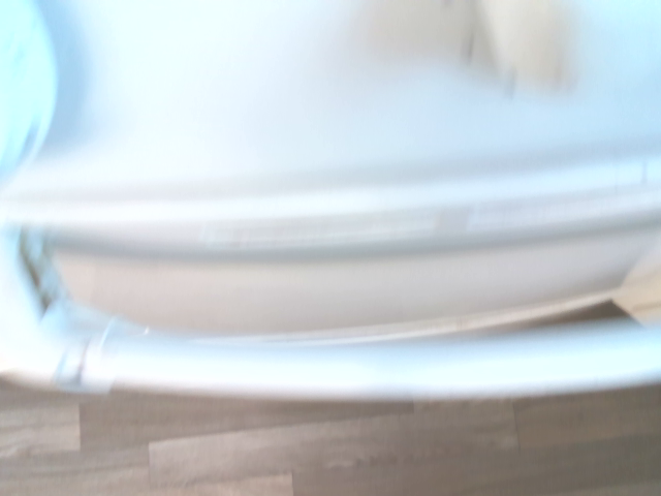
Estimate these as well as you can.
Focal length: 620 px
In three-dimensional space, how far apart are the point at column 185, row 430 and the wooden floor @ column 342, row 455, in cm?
23.5 centimetres
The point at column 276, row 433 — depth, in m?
0.937 metres
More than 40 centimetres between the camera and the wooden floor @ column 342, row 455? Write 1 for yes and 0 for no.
1
